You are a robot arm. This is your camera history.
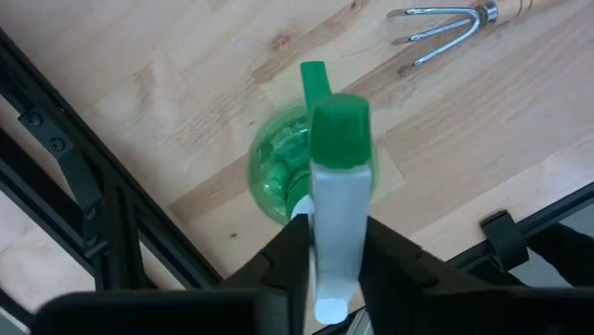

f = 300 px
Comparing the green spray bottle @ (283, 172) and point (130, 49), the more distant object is point (130, 49).
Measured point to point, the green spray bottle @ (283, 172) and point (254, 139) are 10 cm apart.
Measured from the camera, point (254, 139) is 24 cm away.
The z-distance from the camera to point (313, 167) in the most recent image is 8 cm.
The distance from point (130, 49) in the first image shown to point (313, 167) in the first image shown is 21 cm.
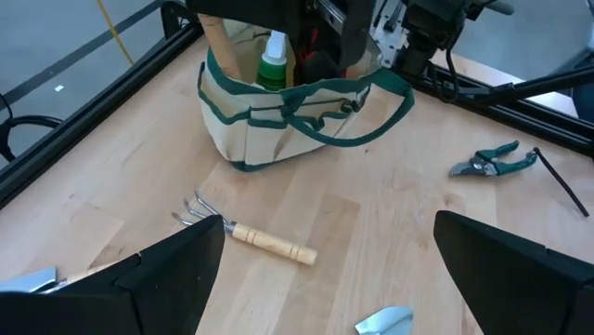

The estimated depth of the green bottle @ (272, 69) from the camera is 33 cm.
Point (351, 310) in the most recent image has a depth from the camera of 31 cm.
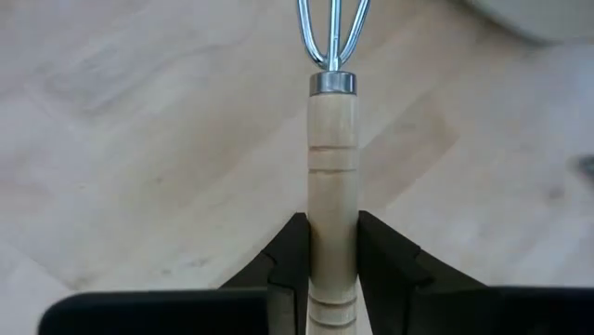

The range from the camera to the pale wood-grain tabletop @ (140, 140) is 16 cm.
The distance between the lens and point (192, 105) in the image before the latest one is 43 cm.
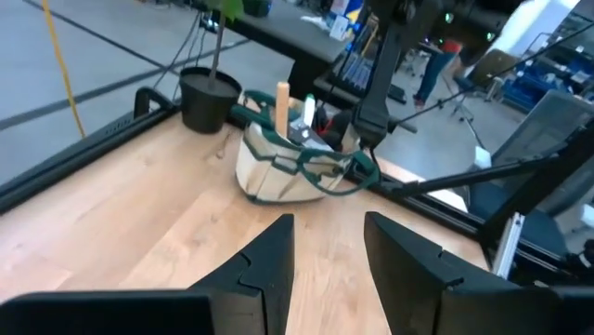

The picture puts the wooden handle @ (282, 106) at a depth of 40 cm.
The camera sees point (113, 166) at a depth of 45 cm.
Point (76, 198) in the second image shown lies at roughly 32 cm from the camera.
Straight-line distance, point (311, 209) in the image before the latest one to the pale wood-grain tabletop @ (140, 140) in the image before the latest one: 11 cm.
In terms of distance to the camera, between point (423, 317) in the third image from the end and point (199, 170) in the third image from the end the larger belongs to point (199, 170) in the third image from the end.
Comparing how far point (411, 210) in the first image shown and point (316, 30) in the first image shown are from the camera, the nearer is point (316, 30) in the first image shown.
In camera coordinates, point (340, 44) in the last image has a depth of 108 cm.
